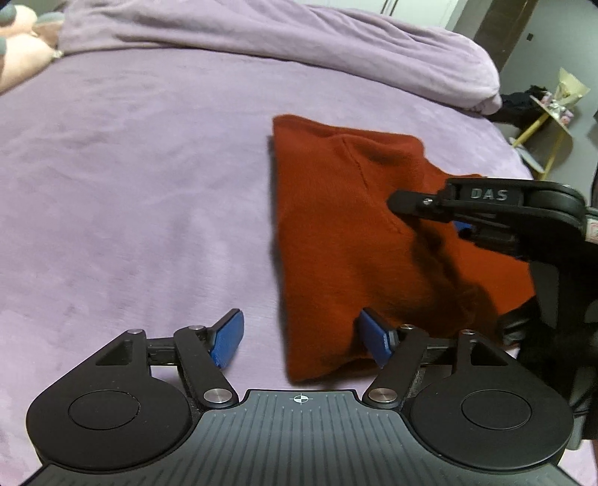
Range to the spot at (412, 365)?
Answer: 7.6 cm
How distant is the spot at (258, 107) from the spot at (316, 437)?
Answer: 40.4 cm
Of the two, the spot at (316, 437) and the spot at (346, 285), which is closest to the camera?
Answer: the spot at (316, 437)
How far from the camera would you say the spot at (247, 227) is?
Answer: 23.2 cm
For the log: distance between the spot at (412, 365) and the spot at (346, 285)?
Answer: 8.1 cm
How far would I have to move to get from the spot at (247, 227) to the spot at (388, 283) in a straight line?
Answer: 12.9 cm
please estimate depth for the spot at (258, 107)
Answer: 36.6 cm
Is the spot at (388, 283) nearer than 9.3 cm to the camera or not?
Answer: no
